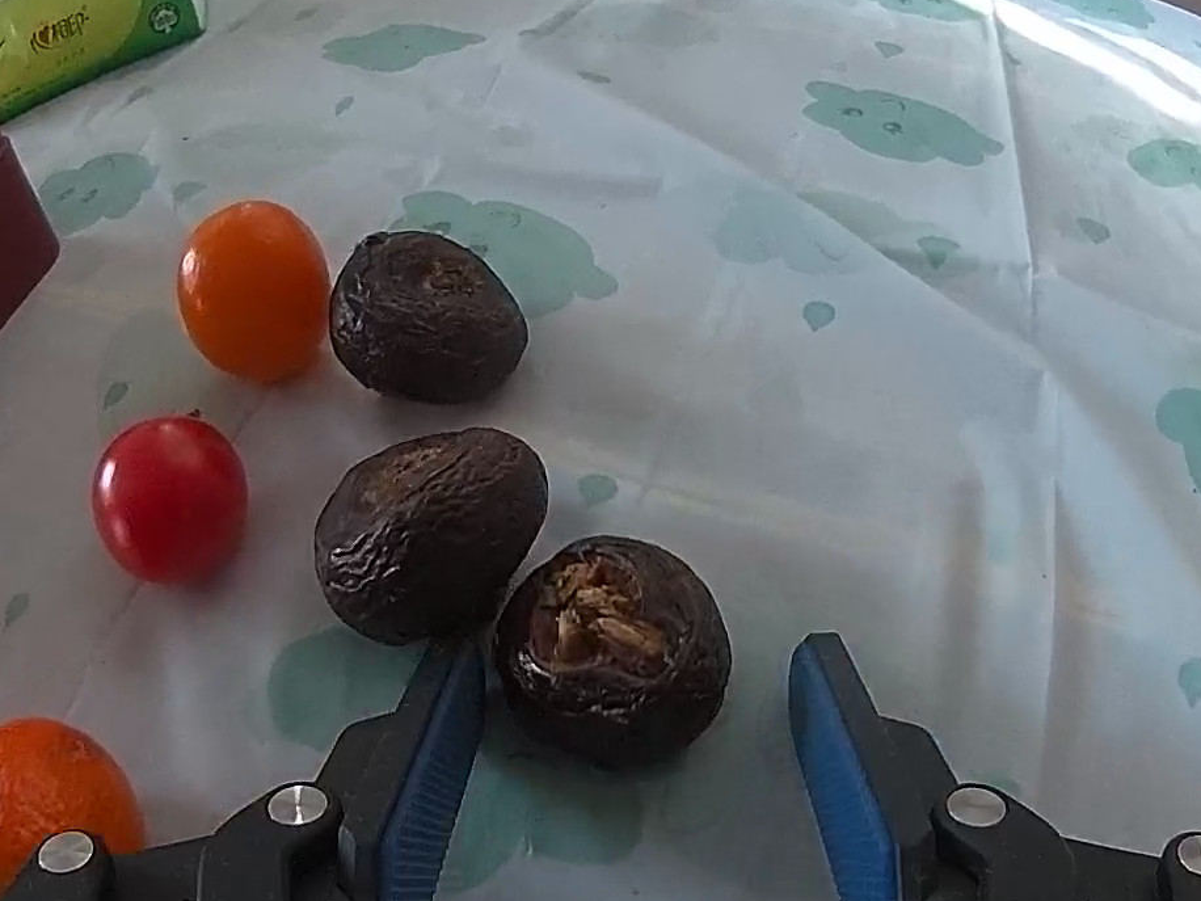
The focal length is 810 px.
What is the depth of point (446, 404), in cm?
16.3
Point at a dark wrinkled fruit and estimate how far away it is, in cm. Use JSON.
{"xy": [429, 526], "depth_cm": 11.3}
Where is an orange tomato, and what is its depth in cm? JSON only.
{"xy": [253, 277], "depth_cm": 14.6}
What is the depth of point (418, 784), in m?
0.09
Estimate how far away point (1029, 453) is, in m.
0.15
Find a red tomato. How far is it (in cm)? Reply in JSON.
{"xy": [167, 491], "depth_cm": 12.2}
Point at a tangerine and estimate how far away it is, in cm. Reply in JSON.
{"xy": [28, 780], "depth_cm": 8.3}
